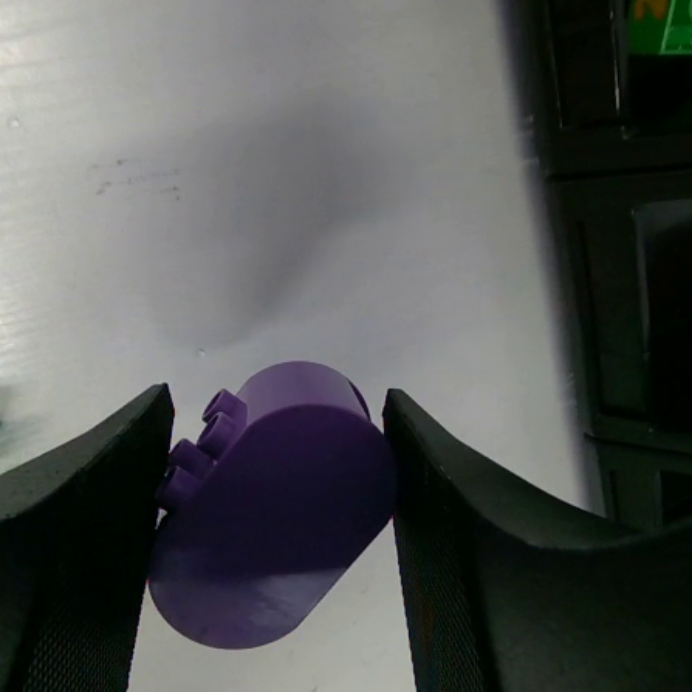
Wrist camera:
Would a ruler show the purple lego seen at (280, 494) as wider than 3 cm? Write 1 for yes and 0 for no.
1

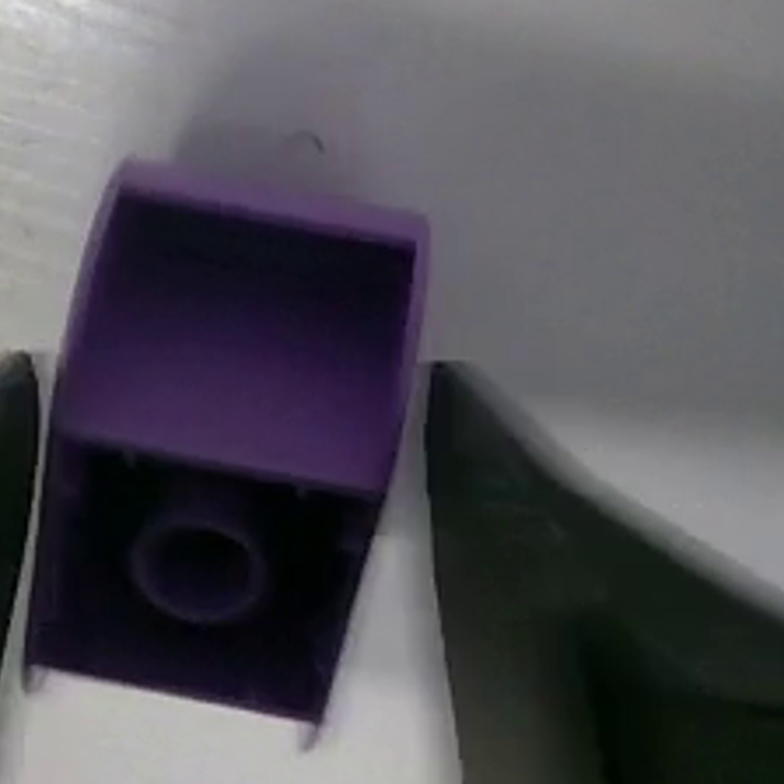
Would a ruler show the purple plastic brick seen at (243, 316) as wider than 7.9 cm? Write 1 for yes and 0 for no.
0

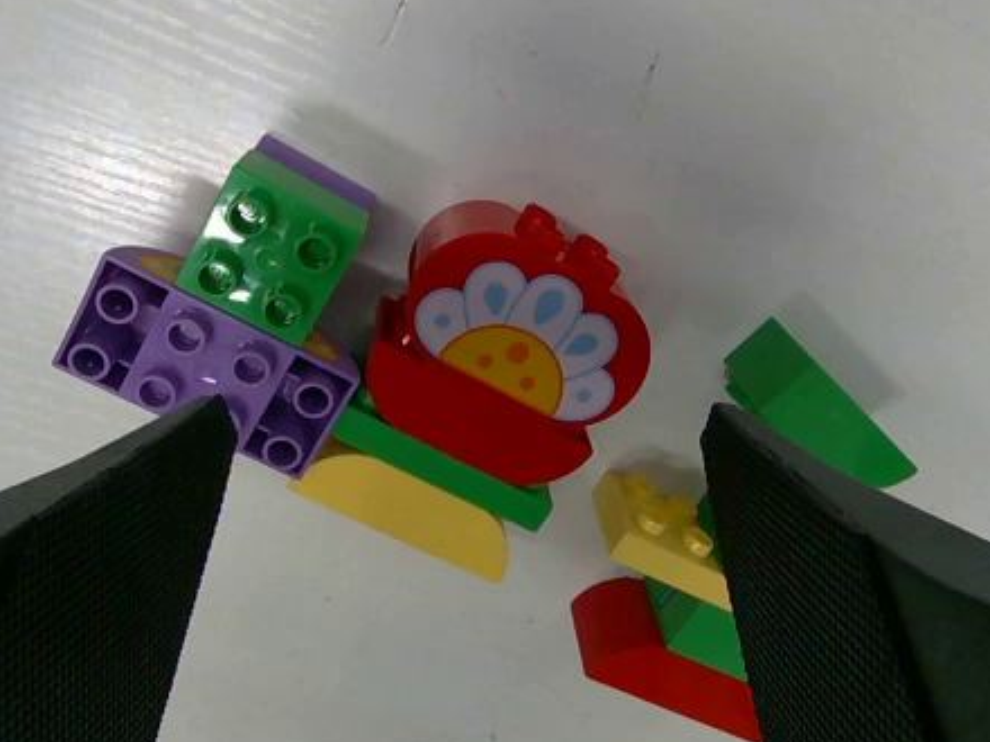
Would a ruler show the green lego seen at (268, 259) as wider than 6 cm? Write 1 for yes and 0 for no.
0

